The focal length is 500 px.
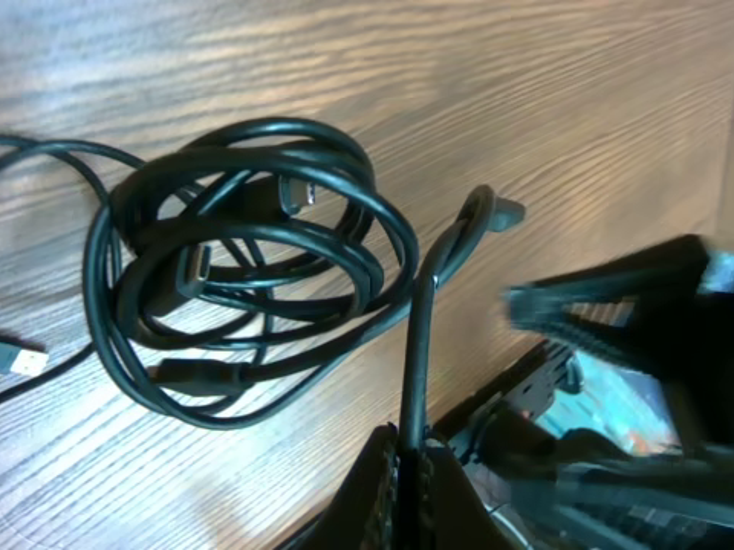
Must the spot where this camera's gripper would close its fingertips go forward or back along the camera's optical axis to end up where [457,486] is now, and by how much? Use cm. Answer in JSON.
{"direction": "back", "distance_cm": 2.6}

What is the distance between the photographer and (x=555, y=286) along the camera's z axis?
18.8 cm

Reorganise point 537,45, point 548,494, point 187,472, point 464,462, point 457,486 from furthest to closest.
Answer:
point 464,462 > point 537,45 > point 187,472 > point 548,494 > point 457,486

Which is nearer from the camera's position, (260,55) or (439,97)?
(260,55)

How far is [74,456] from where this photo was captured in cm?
30.0

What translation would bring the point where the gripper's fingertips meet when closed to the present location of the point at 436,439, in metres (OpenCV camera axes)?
(0.059, 0.124, 0.377)

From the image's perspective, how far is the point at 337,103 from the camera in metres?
0.322

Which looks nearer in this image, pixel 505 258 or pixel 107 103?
pixel 107 103

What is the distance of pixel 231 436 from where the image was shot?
0.356m

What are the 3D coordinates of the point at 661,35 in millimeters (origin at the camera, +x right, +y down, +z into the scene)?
(317, -258, 503)

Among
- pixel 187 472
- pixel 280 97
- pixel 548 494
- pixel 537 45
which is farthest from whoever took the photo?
pixel 537 45

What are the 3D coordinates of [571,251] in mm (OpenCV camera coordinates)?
(225, -26, 529)

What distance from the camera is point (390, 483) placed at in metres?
0.072

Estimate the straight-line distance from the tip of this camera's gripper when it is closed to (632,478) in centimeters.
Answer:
6.9

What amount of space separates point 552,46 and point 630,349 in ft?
1.047

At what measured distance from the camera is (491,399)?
0.493 meters

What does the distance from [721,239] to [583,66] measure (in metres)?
0.505

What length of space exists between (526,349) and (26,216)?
18.01 inches

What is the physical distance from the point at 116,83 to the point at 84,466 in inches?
8.55

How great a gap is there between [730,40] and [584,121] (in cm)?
31.8

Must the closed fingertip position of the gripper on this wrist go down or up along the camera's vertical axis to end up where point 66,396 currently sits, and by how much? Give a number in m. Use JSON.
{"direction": "down", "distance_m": 0.033}

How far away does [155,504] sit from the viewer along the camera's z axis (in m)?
0.339

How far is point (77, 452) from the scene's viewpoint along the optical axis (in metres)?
0.300

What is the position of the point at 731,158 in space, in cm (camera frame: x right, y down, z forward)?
(54.5, -17.5, 68.9)

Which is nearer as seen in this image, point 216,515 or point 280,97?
point 280,97

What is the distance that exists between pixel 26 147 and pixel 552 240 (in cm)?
43.8

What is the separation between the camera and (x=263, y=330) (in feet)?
1.124
